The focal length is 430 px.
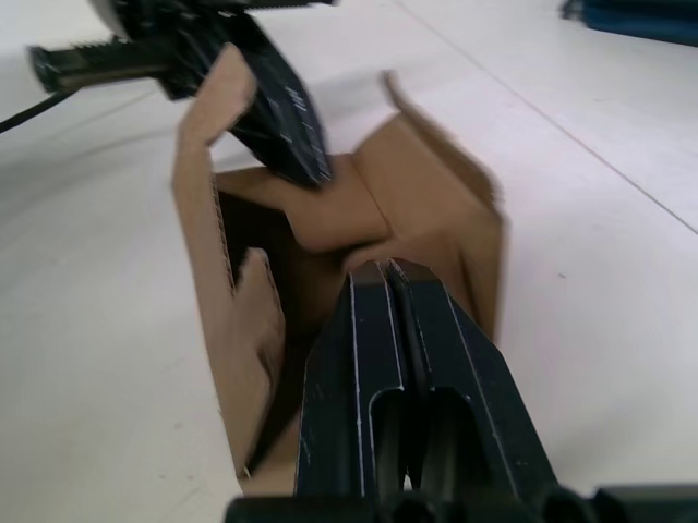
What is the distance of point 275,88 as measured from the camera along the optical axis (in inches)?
6.17

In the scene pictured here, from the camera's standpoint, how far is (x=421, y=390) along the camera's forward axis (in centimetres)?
6.1

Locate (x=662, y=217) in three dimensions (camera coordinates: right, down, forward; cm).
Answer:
(16.8, -2.2, 22.7)

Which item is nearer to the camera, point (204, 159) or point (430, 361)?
point (430, 361)

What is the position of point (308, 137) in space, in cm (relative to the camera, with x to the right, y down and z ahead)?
(-1.5, -4.4, 15.7)

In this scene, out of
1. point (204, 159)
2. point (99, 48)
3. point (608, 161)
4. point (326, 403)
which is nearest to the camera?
point (326, 403)

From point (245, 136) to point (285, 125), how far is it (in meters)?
0.016

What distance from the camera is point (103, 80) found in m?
0.164

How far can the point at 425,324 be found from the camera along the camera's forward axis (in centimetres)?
6.8

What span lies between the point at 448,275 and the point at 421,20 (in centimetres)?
31.7

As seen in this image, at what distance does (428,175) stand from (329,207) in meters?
0.037

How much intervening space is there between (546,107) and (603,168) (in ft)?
0.215

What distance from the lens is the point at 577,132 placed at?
0.905 ft

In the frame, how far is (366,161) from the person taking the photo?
0.496ft

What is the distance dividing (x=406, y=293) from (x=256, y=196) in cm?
9.4

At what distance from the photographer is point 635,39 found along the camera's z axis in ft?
1.183

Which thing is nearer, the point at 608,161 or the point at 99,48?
the point at 99,48

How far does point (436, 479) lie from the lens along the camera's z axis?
0.204 ft

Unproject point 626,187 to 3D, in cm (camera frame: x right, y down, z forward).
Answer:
(16.0, -4.1, 24.3)

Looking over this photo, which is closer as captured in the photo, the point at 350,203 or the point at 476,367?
the point at 476,367

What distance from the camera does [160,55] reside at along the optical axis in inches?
6.72

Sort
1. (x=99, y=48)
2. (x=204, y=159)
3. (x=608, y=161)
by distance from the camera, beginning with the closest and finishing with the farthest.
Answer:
(x=204, y=159), (x=99, y=48), (x=608, y=161)
